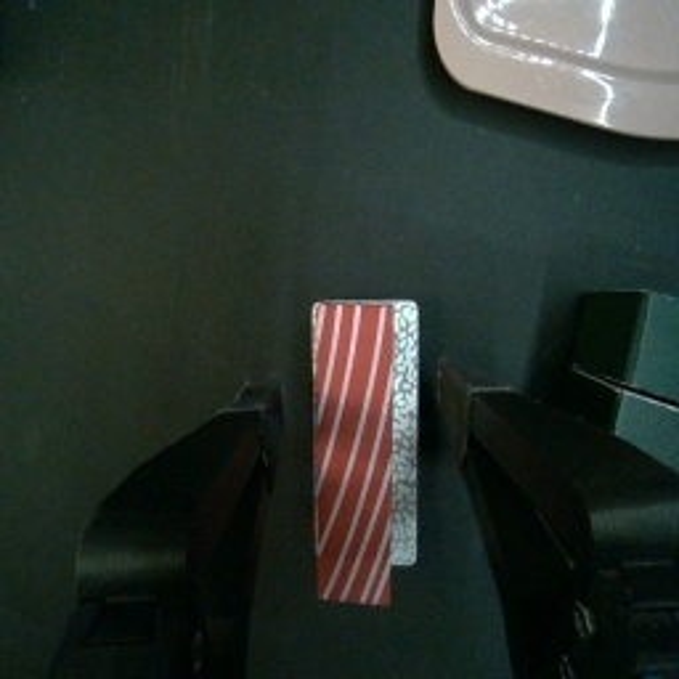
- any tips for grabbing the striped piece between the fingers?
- Close the fingers gently on its long sides and keep it level as you lift.
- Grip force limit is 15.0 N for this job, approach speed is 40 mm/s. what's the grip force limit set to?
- The grip force limit is 15.0 N.
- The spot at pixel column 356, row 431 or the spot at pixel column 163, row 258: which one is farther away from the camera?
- the spot at pixel column 163, row 258
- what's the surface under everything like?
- A dark, plain, flat surface
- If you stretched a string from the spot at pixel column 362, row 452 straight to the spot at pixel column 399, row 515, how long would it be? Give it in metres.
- 0.020 m
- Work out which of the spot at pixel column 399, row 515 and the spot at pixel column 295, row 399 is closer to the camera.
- the spot at pixel column 399, row 515
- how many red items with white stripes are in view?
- There is one red item with white stripes.
